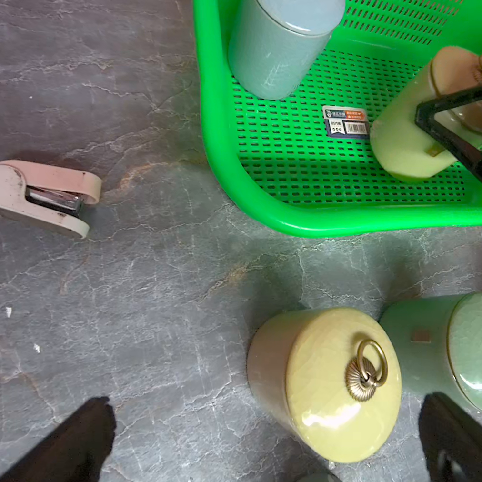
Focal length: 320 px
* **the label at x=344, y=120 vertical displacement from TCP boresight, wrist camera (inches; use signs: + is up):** 1.2
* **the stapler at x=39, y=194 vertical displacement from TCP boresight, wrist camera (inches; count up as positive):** 0.4
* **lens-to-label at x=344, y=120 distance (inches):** 13.5
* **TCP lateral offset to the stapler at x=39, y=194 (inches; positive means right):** -5.9
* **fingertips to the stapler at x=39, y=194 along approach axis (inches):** 5.5
